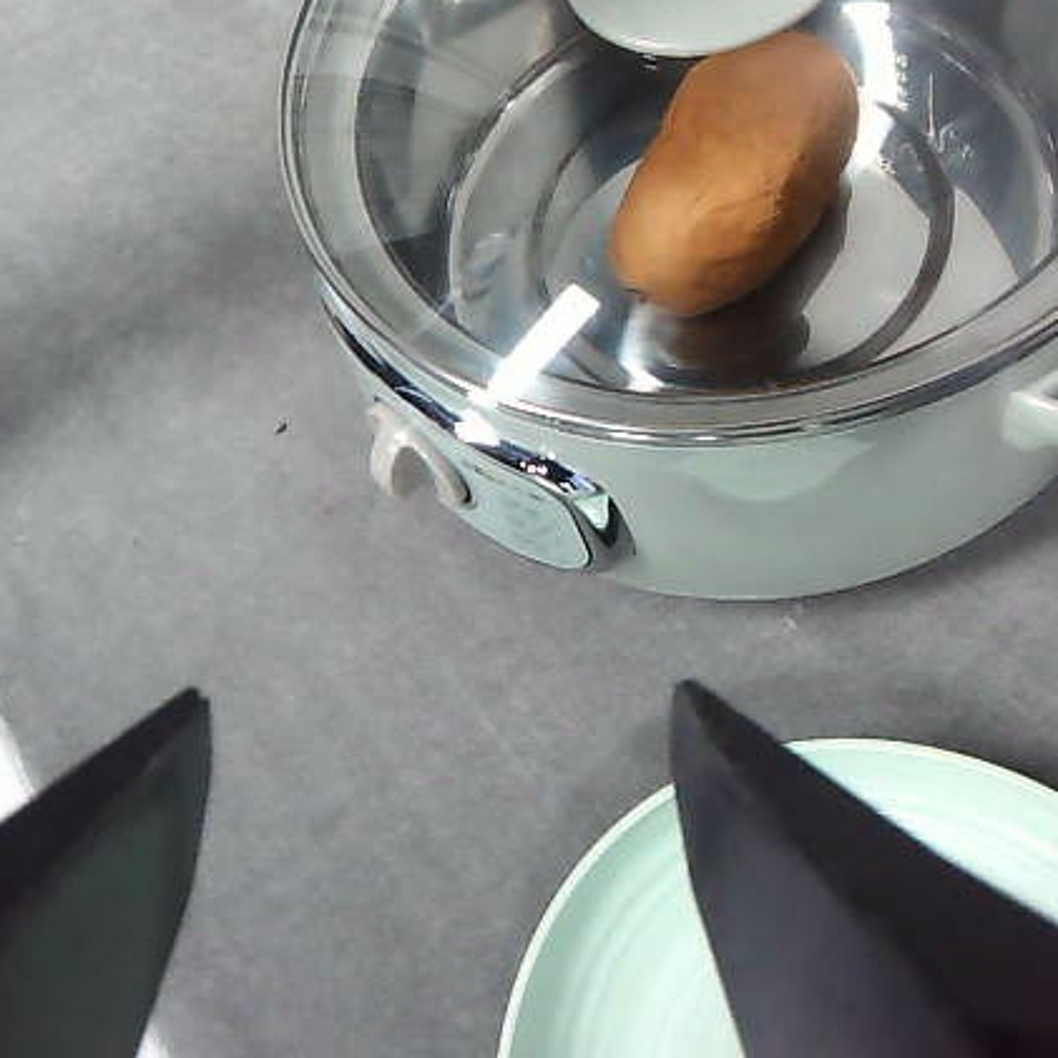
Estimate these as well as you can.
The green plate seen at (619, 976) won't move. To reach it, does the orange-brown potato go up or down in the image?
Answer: down
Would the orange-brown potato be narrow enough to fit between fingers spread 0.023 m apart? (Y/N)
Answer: N
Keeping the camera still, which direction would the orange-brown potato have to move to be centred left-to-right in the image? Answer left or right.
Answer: left
